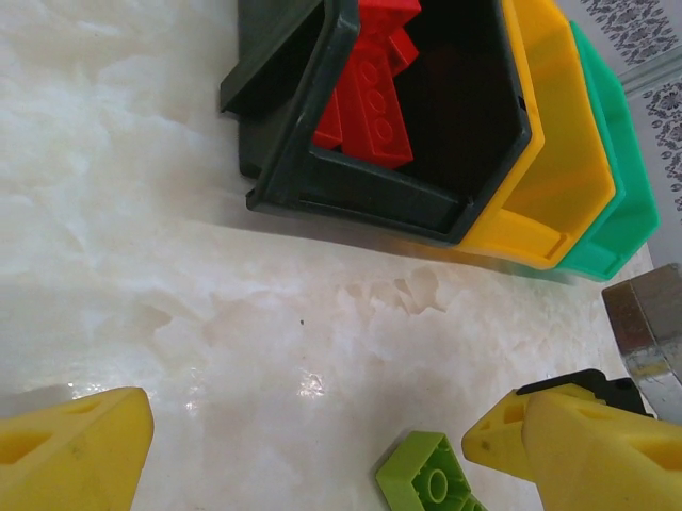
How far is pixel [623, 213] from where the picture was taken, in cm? The camera is 36.2 centimetres from pixel [623, 213].
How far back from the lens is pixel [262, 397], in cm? Roughly 16.1 centimetres from the viewpoint.
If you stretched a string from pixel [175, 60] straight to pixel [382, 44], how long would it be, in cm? It comes to 10.6 centimetres.
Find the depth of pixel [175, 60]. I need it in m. Its depth is about 0.171 metres.
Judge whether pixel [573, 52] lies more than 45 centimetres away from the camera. No.
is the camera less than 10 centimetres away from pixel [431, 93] No.
